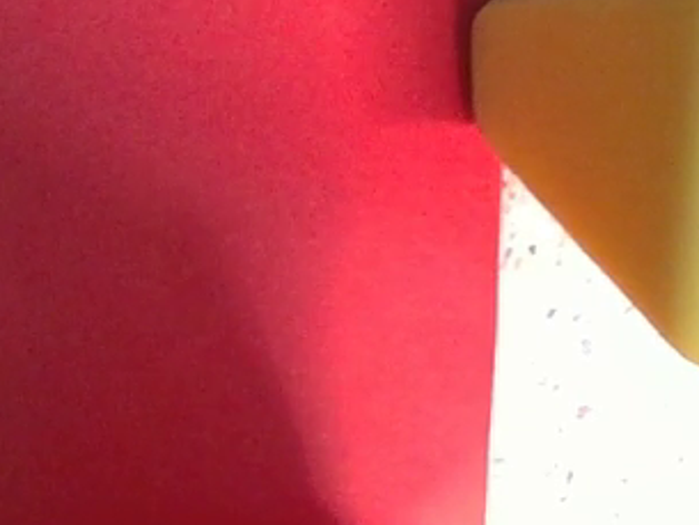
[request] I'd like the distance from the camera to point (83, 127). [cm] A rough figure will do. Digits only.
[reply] 8
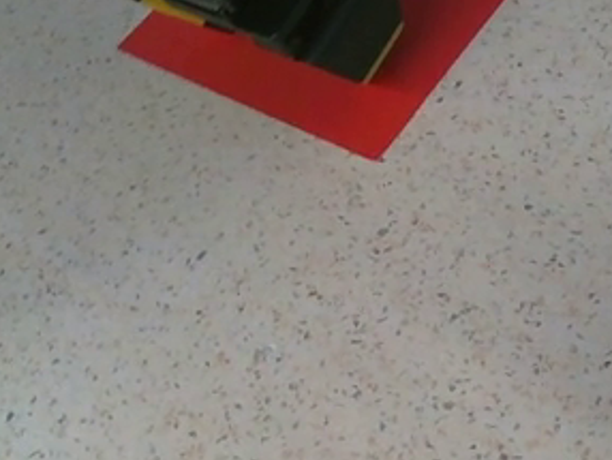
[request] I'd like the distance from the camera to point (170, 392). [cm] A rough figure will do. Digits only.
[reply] 36
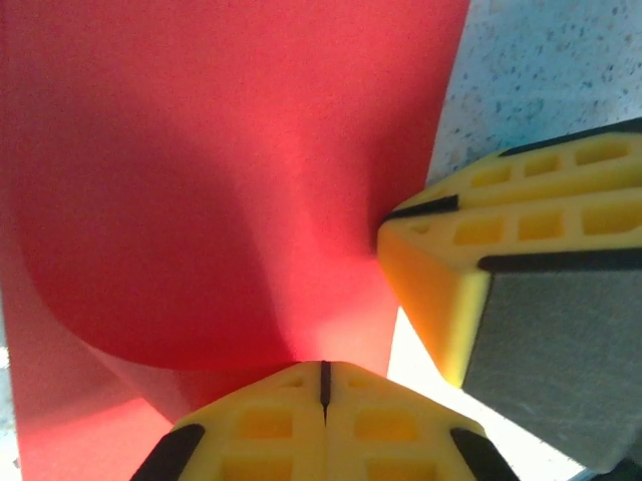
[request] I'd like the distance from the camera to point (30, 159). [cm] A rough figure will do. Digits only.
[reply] 7
